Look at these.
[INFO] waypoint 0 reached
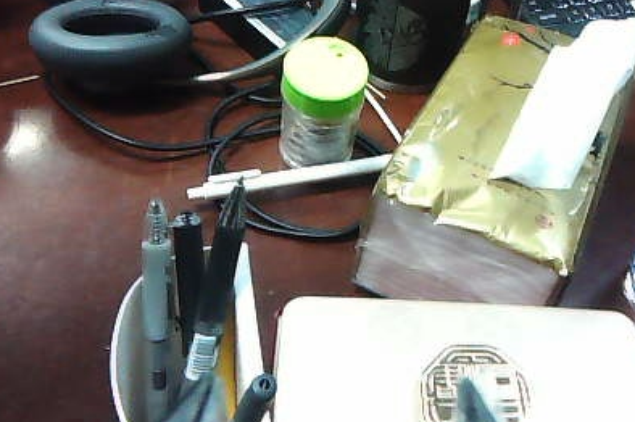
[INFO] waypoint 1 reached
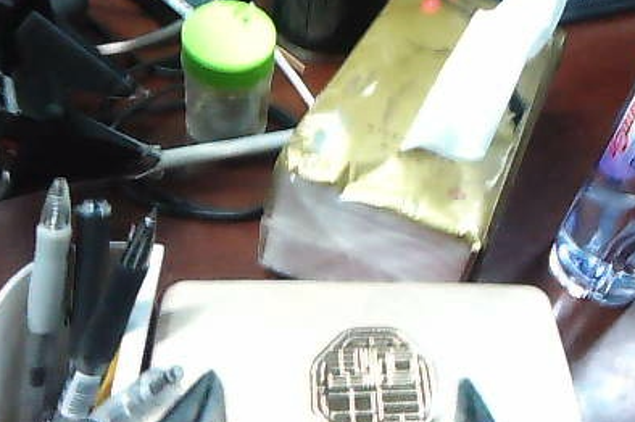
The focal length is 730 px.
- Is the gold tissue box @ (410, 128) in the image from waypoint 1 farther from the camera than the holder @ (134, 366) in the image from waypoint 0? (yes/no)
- Yes.
